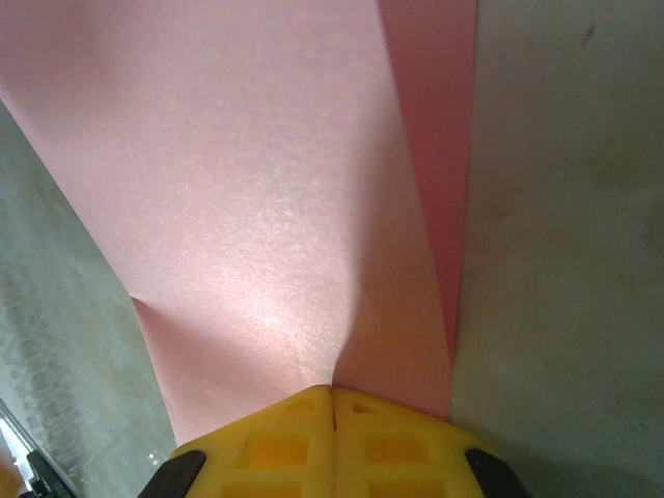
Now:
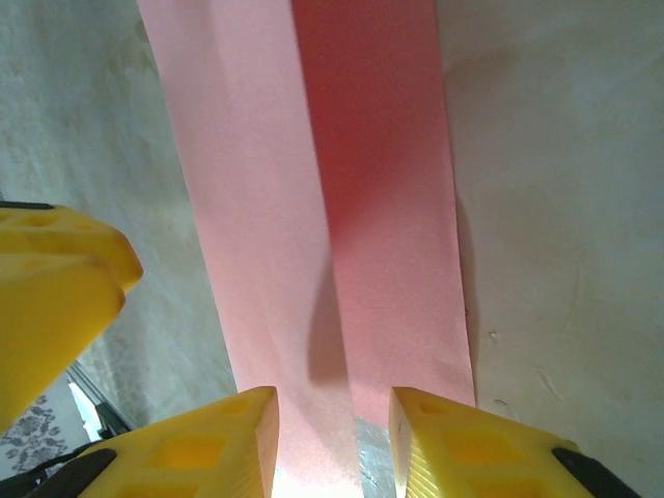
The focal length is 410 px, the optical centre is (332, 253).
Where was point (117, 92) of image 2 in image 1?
[47, 217]
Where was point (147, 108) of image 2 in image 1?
[79, 247]
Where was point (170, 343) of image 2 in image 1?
[108, 439]
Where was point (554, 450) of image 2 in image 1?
on the gripper
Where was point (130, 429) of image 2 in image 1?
[65, 483]
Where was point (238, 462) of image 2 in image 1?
on the gripper
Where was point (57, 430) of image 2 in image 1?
out of view
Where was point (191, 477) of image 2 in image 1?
on the gripper
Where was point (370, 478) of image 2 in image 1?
out of view
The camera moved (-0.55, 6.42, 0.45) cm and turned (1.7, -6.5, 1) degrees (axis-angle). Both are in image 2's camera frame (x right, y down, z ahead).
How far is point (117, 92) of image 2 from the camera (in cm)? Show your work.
Match in image 1: (47, 217)
Lens distortion: small
Corrected for the turn = (47, 217) rotated by (-1.7, 6.5, -1) degrees = (111, 235)
Disparity in y = 235 - 92 = 143 px
Pixels from centre = 235 - 253 = -18 px
Depth = (focal length * move down - pixels from centre * move ahead) / disparity = (410 * 6.42 - (-18) * 0.45) / 143 = (2632.2 - (-8.1)) / 143 = 2640.3 / 143 = 18.5 cm
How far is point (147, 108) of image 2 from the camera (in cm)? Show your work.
Match in image 1: (79, 247)
Lens distortion: small
Corrected for the turn = (79, 247) rotated by (-1.7, 6.5, -1) degrees = (139, 263)
Disparity in y = 263 - 108 = 155 px
Pixels from centre = 263 - 253 = 10 px
Depth = (focal length * move down - pixels from centre * move ahead) / disparity = (410 * 6.42 - 10 * 0.45) / 155 = (2632.2 - 4.5) / 155 = 2627.7 / 155 = 17.0 cm
